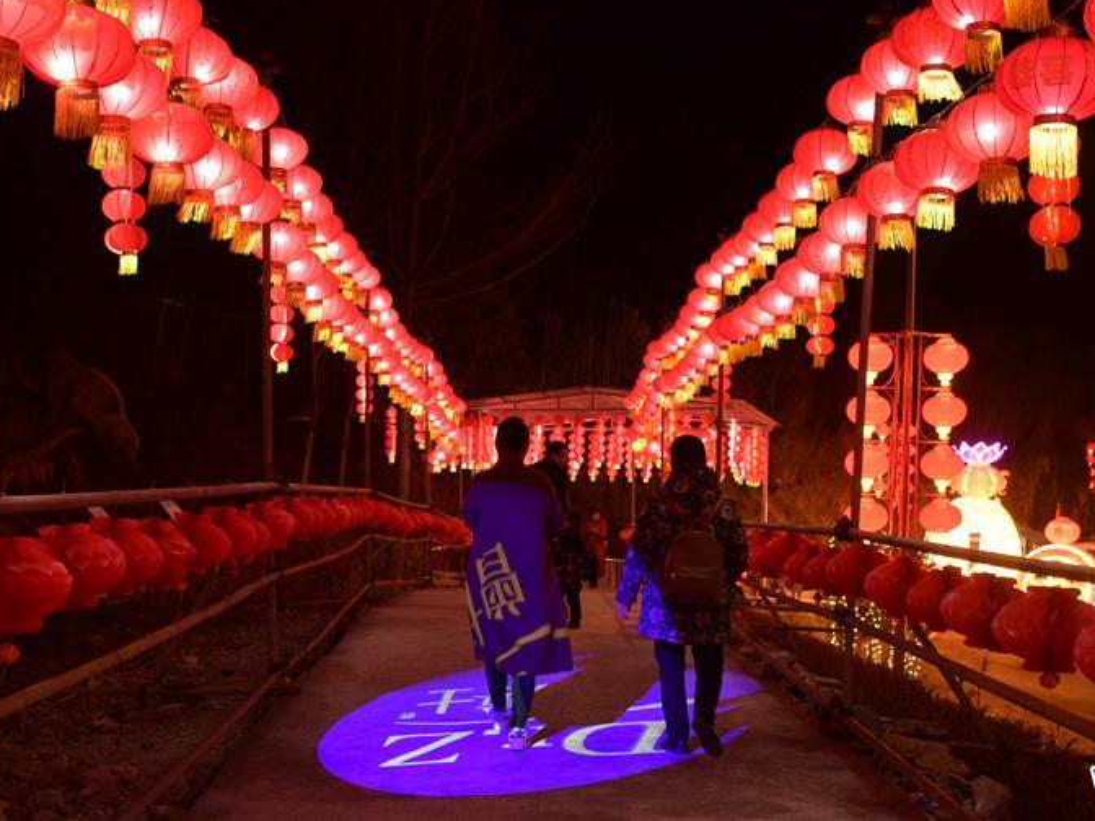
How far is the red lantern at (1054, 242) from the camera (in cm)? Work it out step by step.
Opposite edges: (1054, 204), (1054, 271)
True size ≈ 35.2 cm
Size in pixels = 271 - 204 = 67 px
Focal length ≈ 1180 px
Distance from the camera = focal length × true size / size in pixels = 1180 × 35.2 / 67 = 619.9 cm
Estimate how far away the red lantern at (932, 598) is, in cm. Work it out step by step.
Opposite edges: (948, 567), (927, 629)
True size ≈ 28.5 cm
Size in pixels = √((948 - 927)² + (629 - 567)²) = 65 px
Distance from the camera = focal length × true size / size in pixels = 1180 × 28.5 / 65 = 517.4 cm
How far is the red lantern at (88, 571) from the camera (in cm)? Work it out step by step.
Opposite edges: (62, 525), (92, 606)
True size ≈ 29.1 cm
Size in pixels = √((92 - 62)² + (606 - 525)²) = 86 px
Distance from the camera = focal length × true size / size in pixels = 1180 × 29.1 / 86 = 399.3 cm
